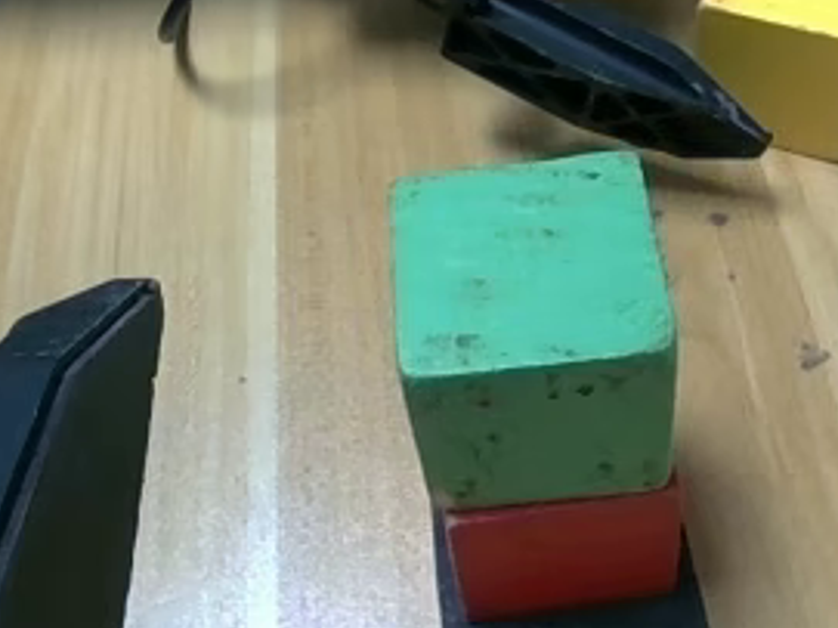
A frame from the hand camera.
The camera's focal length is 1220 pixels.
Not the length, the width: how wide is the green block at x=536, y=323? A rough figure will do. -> Approximately 4 cm.
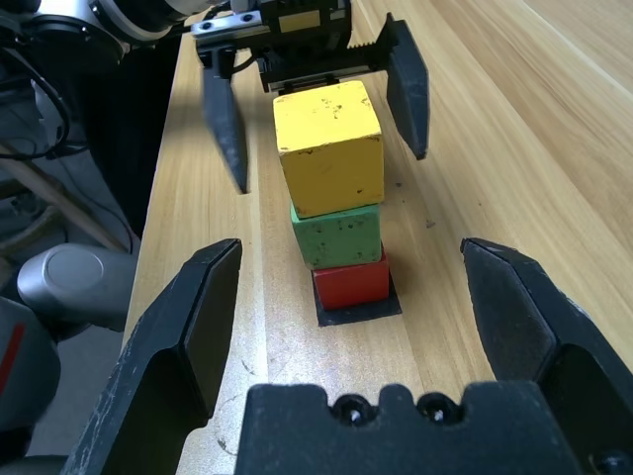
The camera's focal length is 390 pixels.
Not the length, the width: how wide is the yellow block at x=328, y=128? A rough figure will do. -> Approximately 4 cm.
